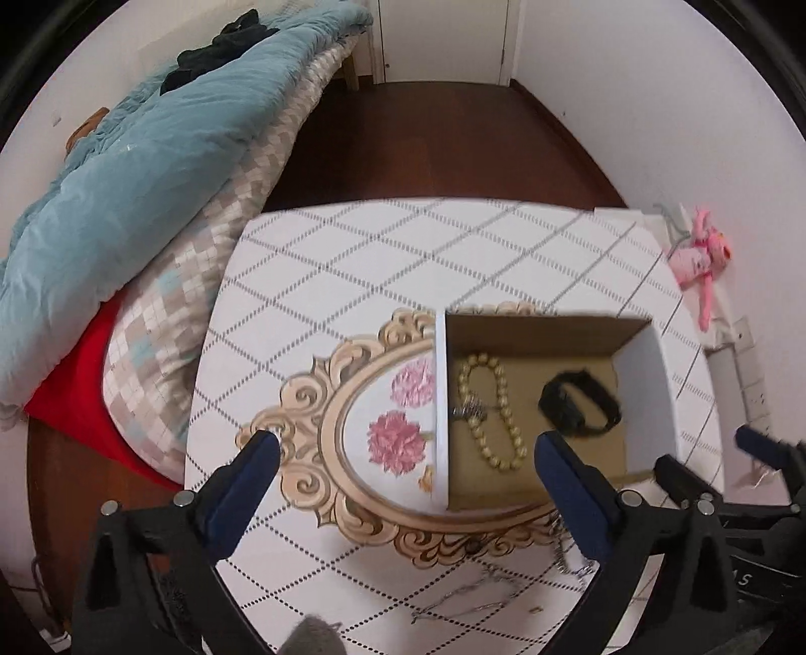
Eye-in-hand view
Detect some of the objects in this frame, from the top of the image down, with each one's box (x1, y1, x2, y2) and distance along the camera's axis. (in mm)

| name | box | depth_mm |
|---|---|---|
| white cardboard box | [432, 312, 678, 510] | 193 |
| black smart watch | [538, 370, 622, 436] | 211 |
| silver chain bracelet | [549, 510, 595, 581] | 192 |
| silver chain bracelet | [412, 562, 522, 625] | 181 |

